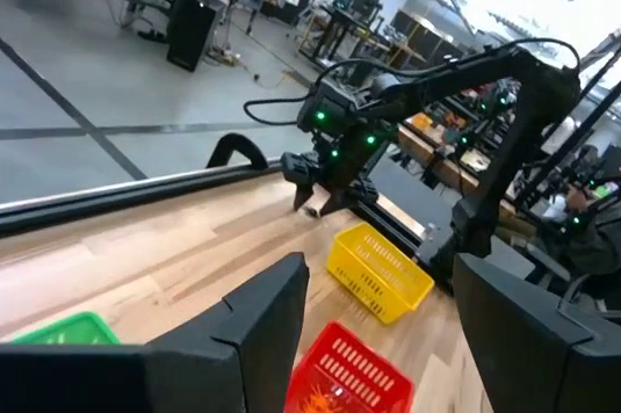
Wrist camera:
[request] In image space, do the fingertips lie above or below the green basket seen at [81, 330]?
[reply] Above.
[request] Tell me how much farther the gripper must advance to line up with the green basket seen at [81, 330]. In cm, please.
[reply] Approx. 12.2 cm.
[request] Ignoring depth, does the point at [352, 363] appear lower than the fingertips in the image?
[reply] Yes.
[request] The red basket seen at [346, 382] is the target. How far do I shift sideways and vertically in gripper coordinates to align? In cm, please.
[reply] Left by 1.5 cm, down by 26.3 cm.
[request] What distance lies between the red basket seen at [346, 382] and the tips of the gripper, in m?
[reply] Approx. 0.344 m.
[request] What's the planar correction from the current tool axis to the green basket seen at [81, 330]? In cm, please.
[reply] Left by 20.2 cm, down by 11.8 cm.
